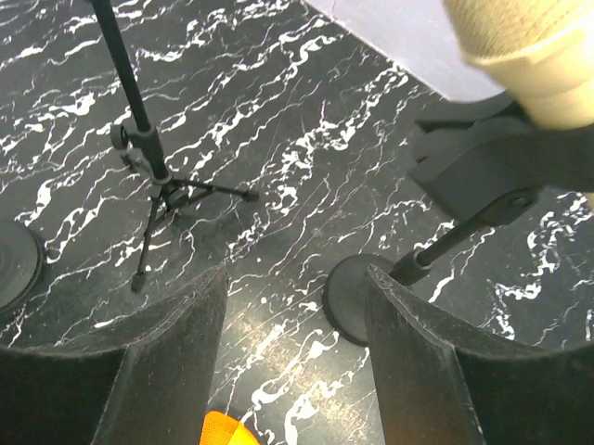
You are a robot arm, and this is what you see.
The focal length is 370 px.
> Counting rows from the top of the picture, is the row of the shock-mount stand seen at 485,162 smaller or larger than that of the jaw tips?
smaller
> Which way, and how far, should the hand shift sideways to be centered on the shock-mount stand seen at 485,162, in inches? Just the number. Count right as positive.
+3.4
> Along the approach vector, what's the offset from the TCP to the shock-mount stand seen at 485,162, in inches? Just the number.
1.8
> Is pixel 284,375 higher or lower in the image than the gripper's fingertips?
lower
